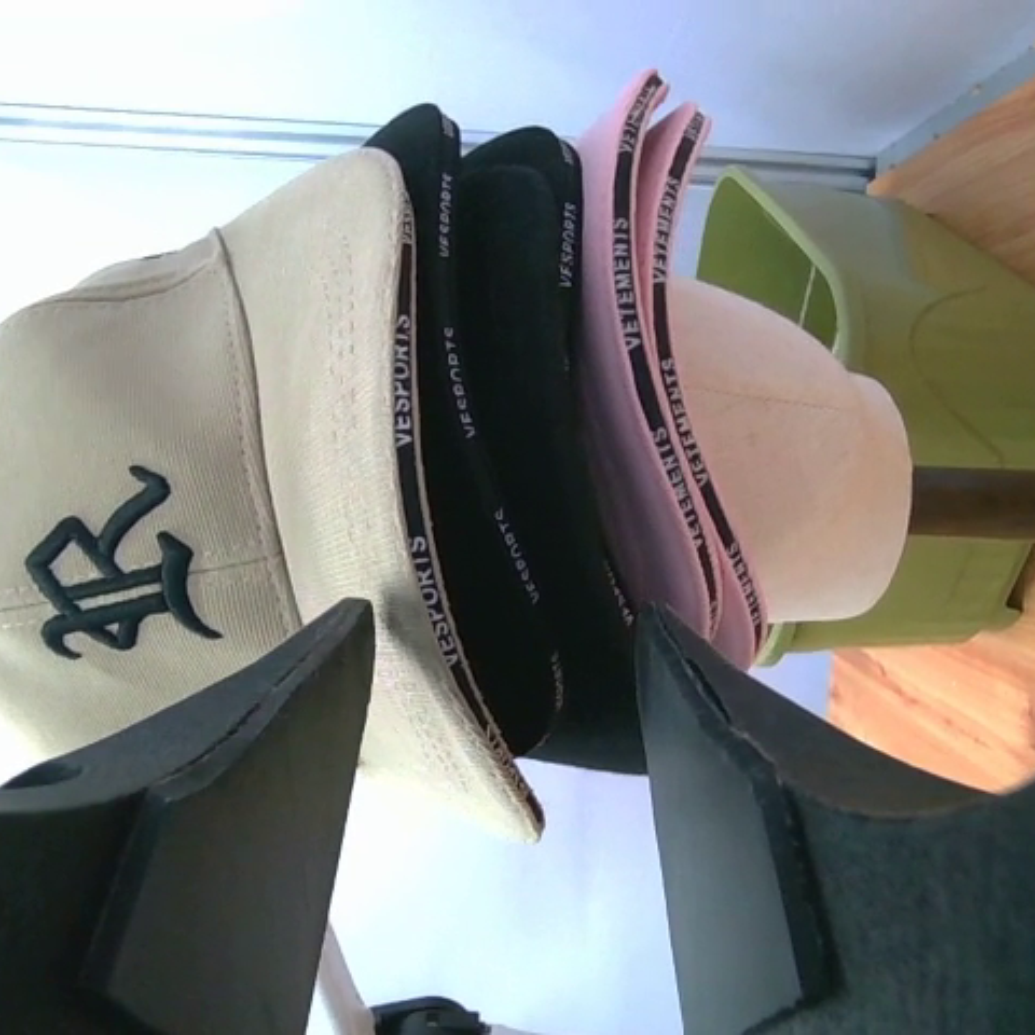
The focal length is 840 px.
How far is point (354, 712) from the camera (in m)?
0.135
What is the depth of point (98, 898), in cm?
5.7
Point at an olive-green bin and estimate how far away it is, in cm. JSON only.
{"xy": [1003, 382], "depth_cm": 44.9}
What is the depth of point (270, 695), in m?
0.099
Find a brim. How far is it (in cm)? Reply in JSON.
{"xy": [318, 264], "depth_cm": 17.4}
